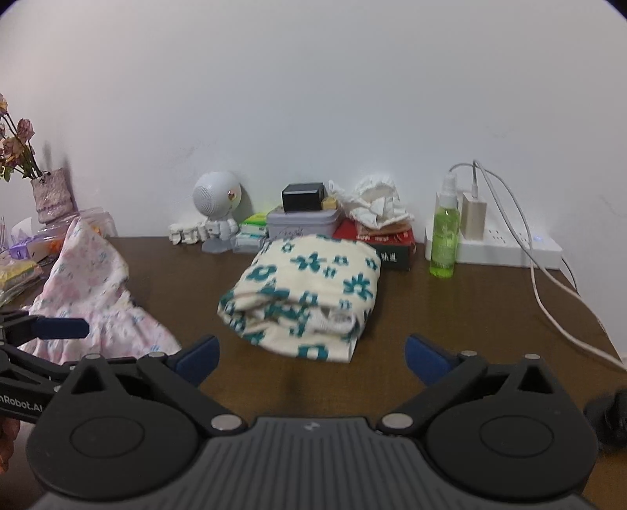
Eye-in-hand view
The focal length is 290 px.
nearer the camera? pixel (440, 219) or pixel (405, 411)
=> Pixel (405, 411)
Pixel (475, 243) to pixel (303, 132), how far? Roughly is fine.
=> 29 cm
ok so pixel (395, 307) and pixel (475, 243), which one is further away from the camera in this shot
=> Pixel (475, 243)
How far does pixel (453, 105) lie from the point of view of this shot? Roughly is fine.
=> 32 cm
